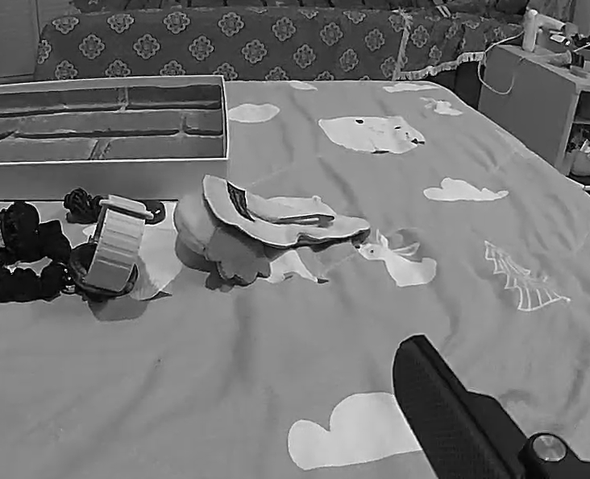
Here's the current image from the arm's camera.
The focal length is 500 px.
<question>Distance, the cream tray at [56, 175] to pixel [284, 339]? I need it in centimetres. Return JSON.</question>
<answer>{"answer_cm": 22.1}</answer>
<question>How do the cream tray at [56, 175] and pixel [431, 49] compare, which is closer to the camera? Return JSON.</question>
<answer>{"answer": "cream tray at [56, 175]"}</answer>
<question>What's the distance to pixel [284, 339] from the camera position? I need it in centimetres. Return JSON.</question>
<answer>{"answer_cm": 25.7}</answer>
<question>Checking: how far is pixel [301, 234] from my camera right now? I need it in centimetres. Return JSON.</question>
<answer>{"answer_cm": 32.4}</answer>
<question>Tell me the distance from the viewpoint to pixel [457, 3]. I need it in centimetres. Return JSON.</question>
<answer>{"answer_cm": 214.2}</answer>
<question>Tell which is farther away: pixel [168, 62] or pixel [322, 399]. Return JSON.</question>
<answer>{"answer": "pixel [168, 62]"}</answer>
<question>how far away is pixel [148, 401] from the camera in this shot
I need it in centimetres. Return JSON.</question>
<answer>{"answer_cm": 21.3}</answer>
